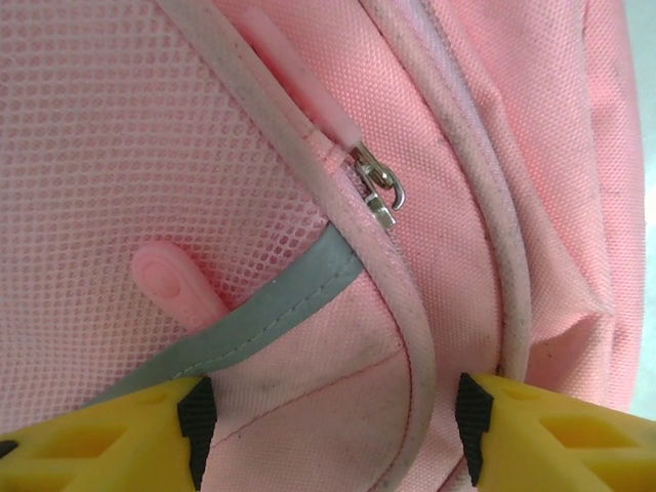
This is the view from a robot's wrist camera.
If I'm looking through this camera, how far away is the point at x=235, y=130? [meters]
0.076 meters

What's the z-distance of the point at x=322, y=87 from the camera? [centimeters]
7.4 centimeters

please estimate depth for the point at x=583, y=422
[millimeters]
70 millimeters

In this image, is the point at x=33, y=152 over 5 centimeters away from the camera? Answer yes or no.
yes

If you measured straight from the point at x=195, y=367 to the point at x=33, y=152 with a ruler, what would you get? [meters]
0.055 meters

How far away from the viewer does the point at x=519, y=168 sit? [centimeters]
8.5 centimeters

